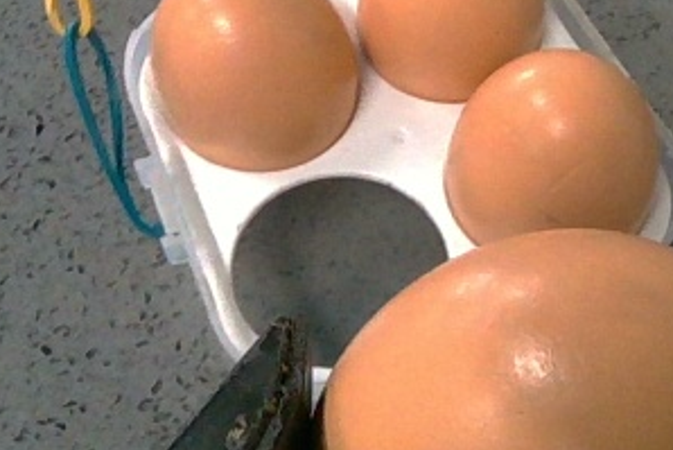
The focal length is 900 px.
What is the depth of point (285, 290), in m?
0.195
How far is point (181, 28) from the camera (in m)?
0.171
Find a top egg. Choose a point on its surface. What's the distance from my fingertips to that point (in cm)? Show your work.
Where the fingertips would meet: pixel (505, 343), depth ≈ 10.0 cm
Top egg: pixel (256, 55), depth ≈ 17.0 cm
Ahead = object depth - fingertip depth = 17.0 - 10.0 = 7.0 cm
Right of the fingertips ≈ -4.2 cm
Down from the fingertips ≈ -3.9 cm
Total distance = √(ahead² + right² + down²) = √(7.0² + (-4.2)² + (-3.9)²) = 9.0 cm
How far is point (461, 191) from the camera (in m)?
0.177
